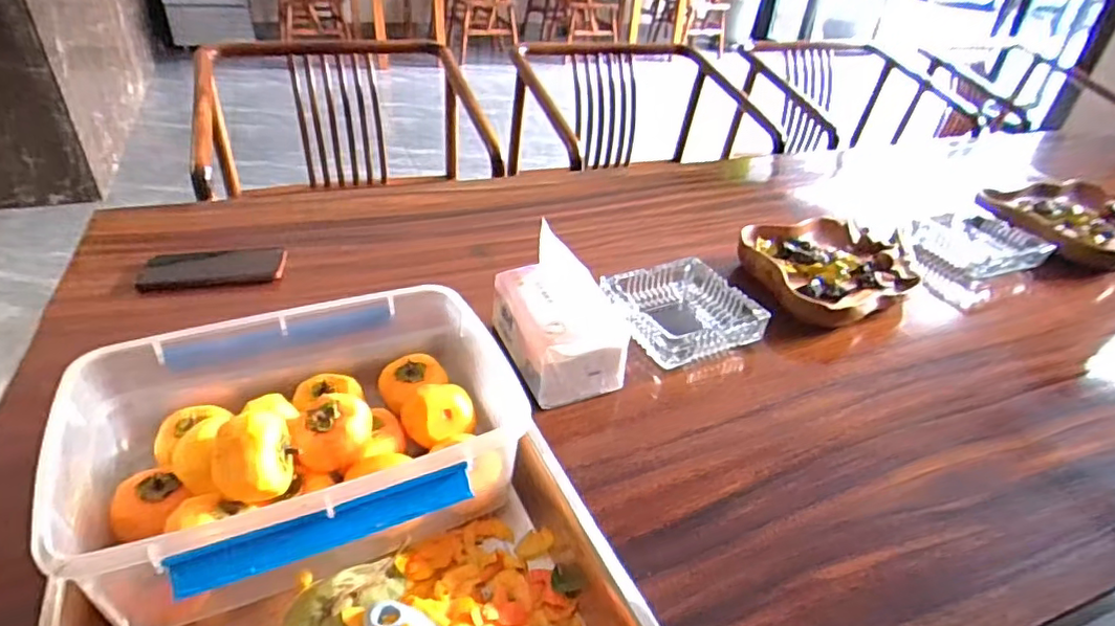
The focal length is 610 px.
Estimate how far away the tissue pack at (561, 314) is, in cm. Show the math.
Opposite edges: (539, 236), (623, 385)
Real size ≈ 18.4 cm
Size in the image = √((623 − 539)² + (385 − 236)²) = 171 px
Depth = focal length × real size / size in the image = 610 × 18.4 / 171 = 65.6 cm
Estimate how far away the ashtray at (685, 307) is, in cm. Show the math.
Opposite edges: (599, 282), (771, 316)
Real size ≈ 21.6 cm
Size in the image = √((771 − 599)² + (316 − 282)²) = 175 px
Depth = focal length × real size / size in the image = 610 × 21.6 / 175 = 75.3 cm
